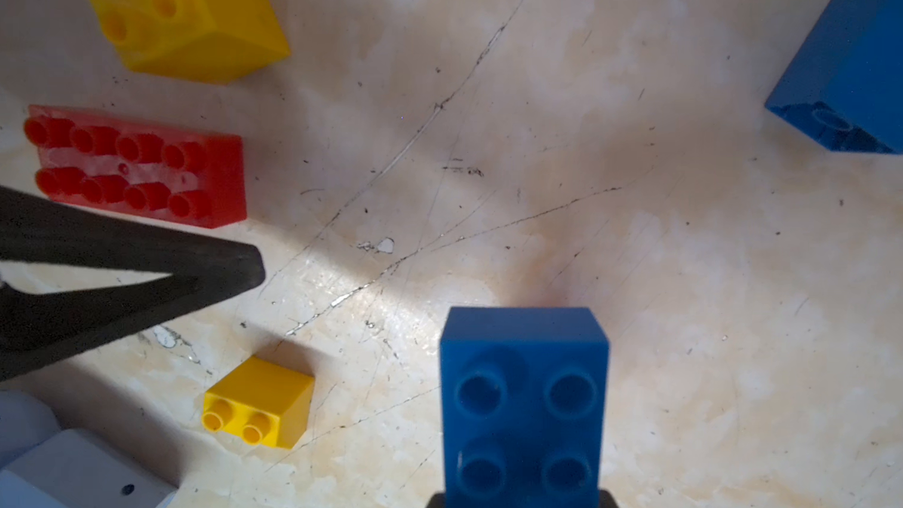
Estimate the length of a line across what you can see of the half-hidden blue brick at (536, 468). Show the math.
Physical size ≈ 3.1 cm
Edges: (445, 468), (598, 468)
Size in pixels = 598 − 445 = 153 px
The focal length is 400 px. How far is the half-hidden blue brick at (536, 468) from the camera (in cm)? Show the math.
Depth = focal length × physical size / size in pixels = 400 × 3.1 / 153 = 8.1 cm
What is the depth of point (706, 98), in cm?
14.5
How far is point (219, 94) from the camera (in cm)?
15.3
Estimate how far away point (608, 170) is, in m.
0.154
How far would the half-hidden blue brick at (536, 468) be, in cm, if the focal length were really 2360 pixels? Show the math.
Depth = focal length × physical size / size in pixels = 2360 × 3.1 / 153 = 47.8 cm
